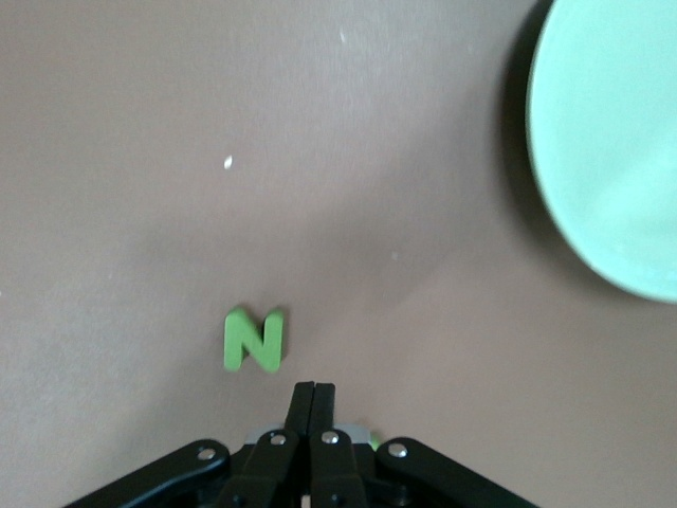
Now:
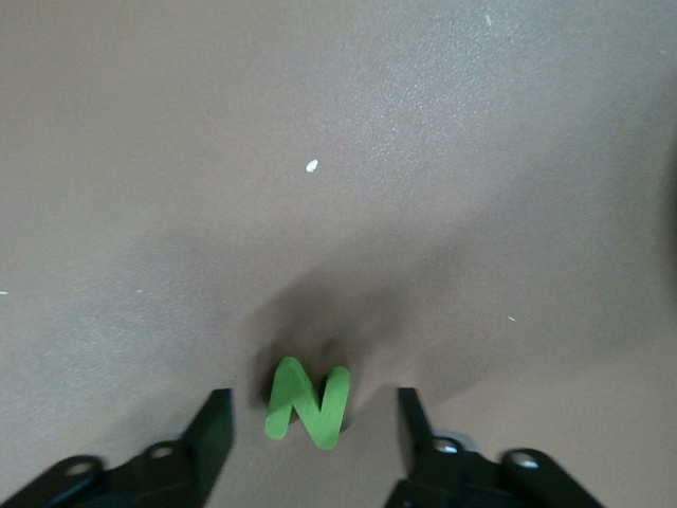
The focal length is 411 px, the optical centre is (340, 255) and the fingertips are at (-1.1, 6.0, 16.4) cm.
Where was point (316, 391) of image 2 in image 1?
[258, 331]
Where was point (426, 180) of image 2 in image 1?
[316, 162]
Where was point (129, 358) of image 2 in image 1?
[110, 329]
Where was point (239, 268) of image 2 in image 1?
[185, 247]
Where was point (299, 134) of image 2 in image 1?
[215, 139]
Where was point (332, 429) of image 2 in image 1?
[274, 356]
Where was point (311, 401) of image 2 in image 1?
[255, 339]
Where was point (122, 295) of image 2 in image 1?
[96, 282]
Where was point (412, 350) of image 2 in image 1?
[325, 290]
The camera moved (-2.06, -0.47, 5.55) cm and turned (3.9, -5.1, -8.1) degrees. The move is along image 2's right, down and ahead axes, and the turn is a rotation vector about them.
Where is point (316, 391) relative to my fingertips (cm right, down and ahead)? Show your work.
Same point in image 1: (258, 331)
Lens distortion: small
With the camera's turn undone = (258, 331) rotated by (-3.9, 5.1, 8.1) degrees = (283, 349)
Disparity in y = 349 - 391 = -42 px
Pixels from centre = 349 - 255 = 94 px
Depth = (focal length * move down - pixels from centre * move ahead) / disparity = (411 * (-0.47) - 94 * 5.55) / (-42) = (-193.17 - 521.7) / (-42) = -714.87 / (-42) = 17.0 cm
Right of the camera = (x - centre x) * depth / focal length = (316 - 340) * 17.0 / 411 = -1.0 cm
Down from the camera = (y - centre y) * depth / focal length = (391 - 255) * 17.0 / 411 = 5.6 cm
From the fingertips = (right, down, depth) - fingertips = (-1.0, 5.6, 17.0) - (-1.1, 6.0, 16.4) = (0.1, -0.4, 0.6) cm
Would closing now pinch that exact spot? maybe
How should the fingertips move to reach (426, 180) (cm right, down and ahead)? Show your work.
Same point in image 1: (316, 162)
Lens distortion: small
With the camera's turn undone = (316, 162) rotated by (-3.9, 5.1, 8.1) degrees = (364, 191)
Disparity in x = 364 - 426 = -62 px
Pixels from centre = 364 - 340 = 24 px
Depth = (focal length * move right - pixels from centre * move ahead) / disparity = (411 * (-2.06) - 24 * 5.55) / (-62) = (-846.66 - 133.2) / (-62) = -979.86 / (-62) = 15.8 cm
Right of the camera = (x - centre x) * depth / focal length = (426 - 340) * 15.8 / 411 = 3.3 cm
Down from the camera = (y - centre y) * depth / focal length = (180 - 255) * 15.8 / 411 = -2.9 cm
From the fingertips = (right, down, depth) - fingertips = (3.3, -2.9, 15.8) - (-1.1, 6.0, 16.4) = (4.4, -8.9, -0.6) cm
Would closing now pinch that exact spot? no
